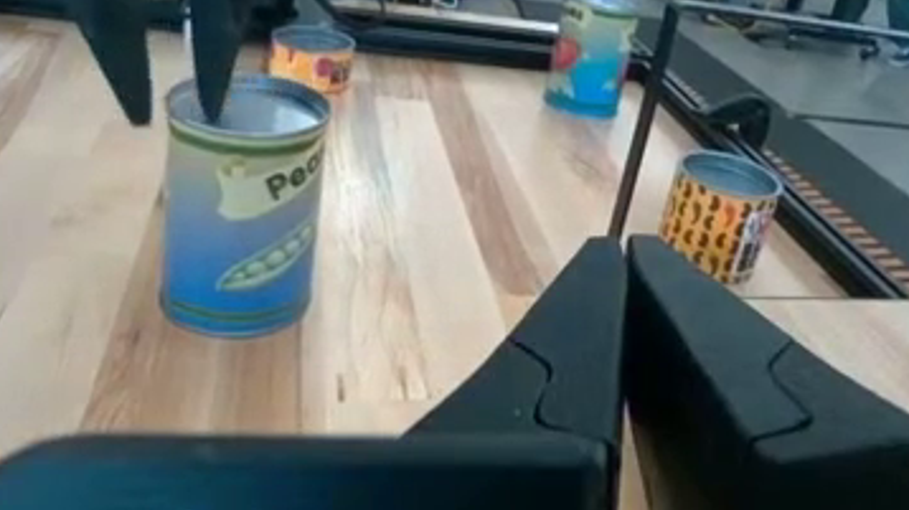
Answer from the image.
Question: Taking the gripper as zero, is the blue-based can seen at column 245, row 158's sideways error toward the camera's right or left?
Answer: Left

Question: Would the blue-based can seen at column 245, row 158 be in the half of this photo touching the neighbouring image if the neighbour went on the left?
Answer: Yes

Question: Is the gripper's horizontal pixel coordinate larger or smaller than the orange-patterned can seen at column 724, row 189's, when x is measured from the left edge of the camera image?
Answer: Smaller

